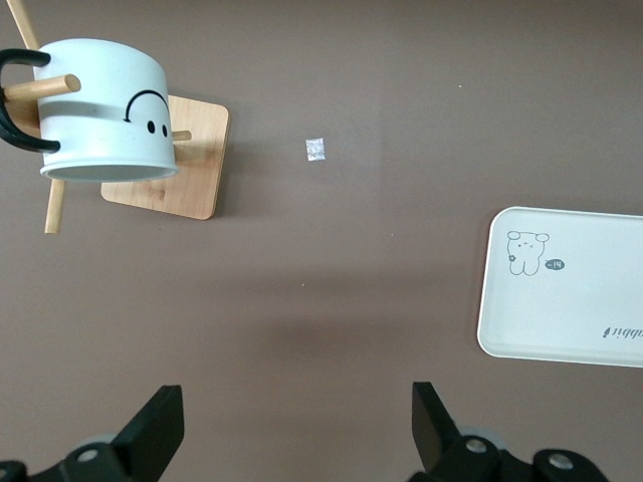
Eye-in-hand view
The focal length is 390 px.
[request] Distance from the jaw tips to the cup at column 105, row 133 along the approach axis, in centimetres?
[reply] Close to 11.4 centimetres.
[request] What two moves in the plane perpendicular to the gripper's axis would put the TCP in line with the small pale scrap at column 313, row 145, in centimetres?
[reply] The gripper should go 0.5 centimetres left and 16.9 centimetres up.
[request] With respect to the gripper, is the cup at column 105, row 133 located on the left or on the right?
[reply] The cup at column 105, row 133? left.
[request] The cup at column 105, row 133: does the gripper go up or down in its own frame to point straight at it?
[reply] For pointing at the cup at column 105, row 133, the required vertical shift in the tool frame is up.
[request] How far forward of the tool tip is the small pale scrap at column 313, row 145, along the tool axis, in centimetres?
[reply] 40.0 centimetres more.
